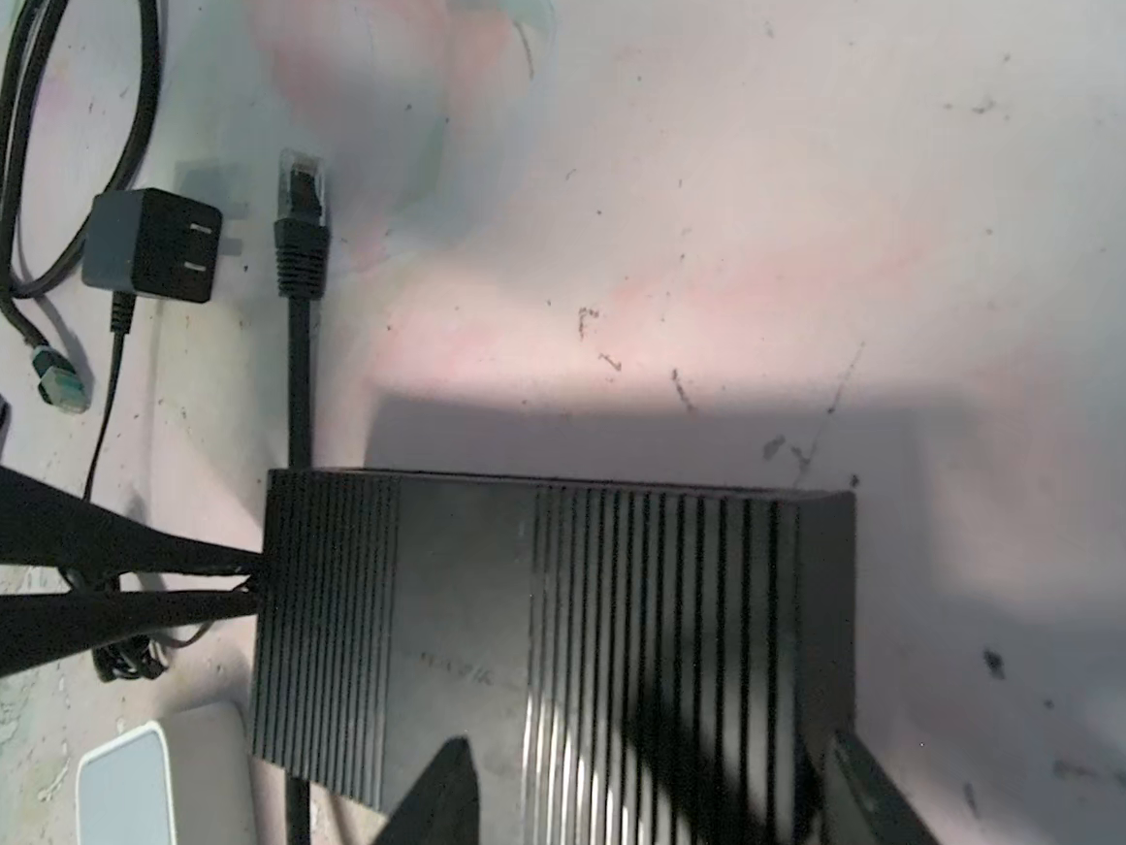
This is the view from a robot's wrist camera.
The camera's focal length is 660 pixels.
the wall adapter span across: 4 cm
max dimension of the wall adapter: 5 cm
